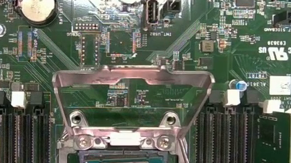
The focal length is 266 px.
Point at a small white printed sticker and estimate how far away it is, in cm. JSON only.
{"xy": [279, 86], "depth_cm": 16.0}
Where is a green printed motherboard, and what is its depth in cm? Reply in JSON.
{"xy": [96, 9], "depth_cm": 15.9}
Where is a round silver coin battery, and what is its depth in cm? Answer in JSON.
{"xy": [36, 4], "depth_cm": 15.3}
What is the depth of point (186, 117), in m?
0.160
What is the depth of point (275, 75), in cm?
16.0
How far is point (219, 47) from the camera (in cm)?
16.0
